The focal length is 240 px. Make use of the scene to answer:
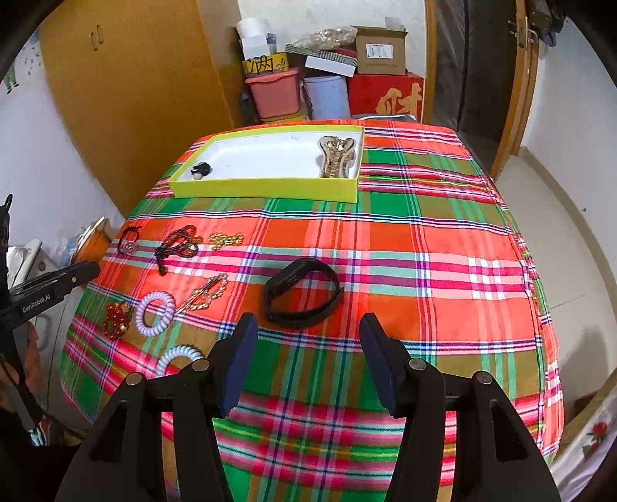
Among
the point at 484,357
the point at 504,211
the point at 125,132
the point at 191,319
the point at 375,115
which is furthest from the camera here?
the point at 375,115

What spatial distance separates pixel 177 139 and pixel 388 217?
2.837 ft

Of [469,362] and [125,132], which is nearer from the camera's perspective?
[469,362]

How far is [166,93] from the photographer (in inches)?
22.26

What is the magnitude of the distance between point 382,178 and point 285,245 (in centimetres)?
15.5

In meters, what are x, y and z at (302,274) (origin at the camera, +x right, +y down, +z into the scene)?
(-0.003, 0.013, 0.210)

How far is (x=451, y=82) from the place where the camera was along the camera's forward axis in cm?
106.3

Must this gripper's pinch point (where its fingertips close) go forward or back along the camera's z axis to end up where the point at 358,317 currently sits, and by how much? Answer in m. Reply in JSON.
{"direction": "forward", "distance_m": 0.054}

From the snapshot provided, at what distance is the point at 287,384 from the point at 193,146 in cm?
52.4

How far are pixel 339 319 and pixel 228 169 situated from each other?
0.294 meters

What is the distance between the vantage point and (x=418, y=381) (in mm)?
66

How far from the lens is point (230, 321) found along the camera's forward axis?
7.69 inches

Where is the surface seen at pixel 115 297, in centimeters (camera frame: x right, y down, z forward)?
(-24.5, 4.9, 22.8)

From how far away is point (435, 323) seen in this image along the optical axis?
168mm

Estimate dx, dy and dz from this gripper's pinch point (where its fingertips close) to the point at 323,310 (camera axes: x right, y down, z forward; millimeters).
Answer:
(13, 4, 58)

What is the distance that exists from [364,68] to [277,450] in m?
1.245

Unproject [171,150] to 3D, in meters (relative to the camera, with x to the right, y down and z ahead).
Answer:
(-0.537, -0.434, 0.762)

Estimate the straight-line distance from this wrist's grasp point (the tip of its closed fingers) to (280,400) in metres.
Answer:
0.073

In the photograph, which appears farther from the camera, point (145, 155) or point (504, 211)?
point (145, 155)

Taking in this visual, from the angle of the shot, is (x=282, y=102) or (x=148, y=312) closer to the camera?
(x=148, y=312)

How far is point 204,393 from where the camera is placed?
2.56 inches

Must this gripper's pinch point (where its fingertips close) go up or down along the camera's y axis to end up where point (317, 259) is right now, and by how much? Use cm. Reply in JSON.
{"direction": "up", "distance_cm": 3.7}

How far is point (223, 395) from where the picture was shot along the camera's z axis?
6.5 centimetres

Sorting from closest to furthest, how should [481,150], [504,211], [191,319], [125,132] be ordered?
[191,319], [504,211], [125,132], [481,150]

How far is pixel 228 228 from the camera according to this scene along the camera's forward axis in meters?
0.265

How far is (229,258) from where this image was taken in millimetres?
237

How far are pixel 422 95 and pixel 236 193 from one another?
1.171m
